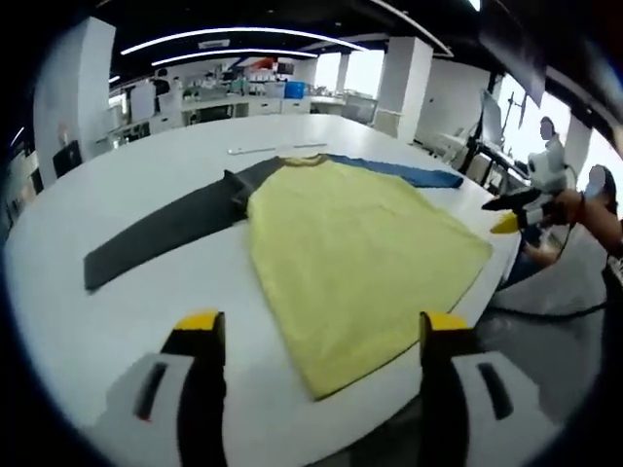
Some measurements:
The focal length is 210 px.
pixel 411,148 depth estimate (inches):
30.3
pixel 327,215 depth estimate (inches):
12.1
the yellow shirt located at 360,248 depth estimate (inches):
10.3
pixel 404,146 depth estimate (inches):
30.5
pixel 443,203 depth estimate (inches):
15.8
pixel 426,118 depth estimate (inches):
163.3
